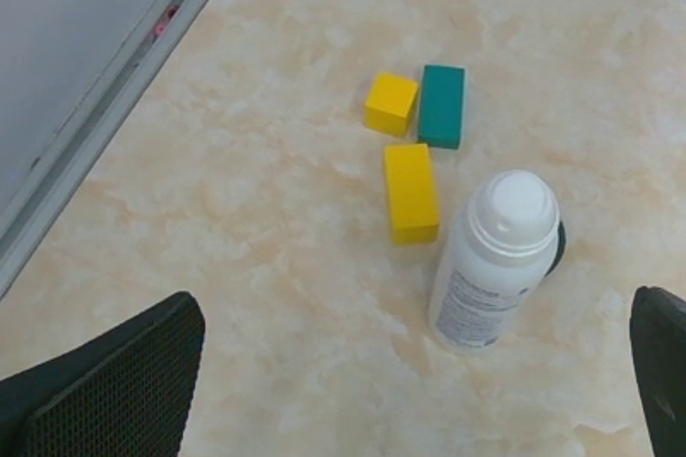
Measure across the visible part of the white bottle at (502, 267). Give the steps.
Physical size ~ 4.0 cm
Endpoints: (451, 226), (531, 290)
Size in the image = sqrt((531 - 451)**2 + (290 - 226)**2) = 102 px
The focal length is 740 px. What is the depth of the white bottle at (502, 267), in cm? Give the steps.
Distance from the camera = focal length * physical size / size in the image = 740 * 4.0 / 102 = 29.0 cm
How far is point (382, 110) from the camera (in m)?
0.422
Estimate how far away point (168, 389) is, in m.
0.127
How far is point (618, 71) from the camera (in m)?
0.469
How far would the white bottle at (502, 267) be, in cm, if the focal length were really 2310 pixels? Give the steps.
Distance from the camera = focal length * physical size / size in the image = 2310 * 4.0 / 102 = 90.6 cm
